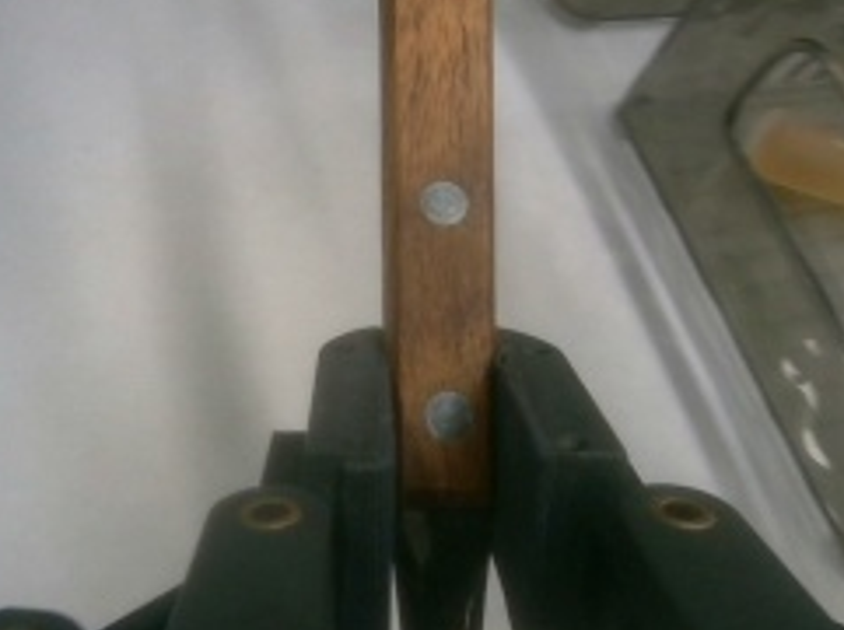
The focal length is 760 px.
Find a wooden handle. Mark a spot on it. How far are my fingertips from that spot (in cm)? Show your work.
Where the fingertips would meet: at (426, 384), depth ≈ 11.2 cm
Wooden handle: at (443, 19), depth ≈ 8.3 cm
Ahead = object depth - fingertip depth = 8.3 - 11.2 = -2.9 cm
Right of the fingertips ≈ 0.0 cm
Down from the fingertips ≈ -4.2 cm
Straight-line distance = √(ahead² + right² + down²) = √((-2.9)² + 0.0² + (-4.2)²) = 5.1 cm
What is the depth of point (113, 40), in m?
0.199
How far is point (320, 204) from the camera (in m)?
0.192
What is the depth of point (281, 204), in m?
0.190
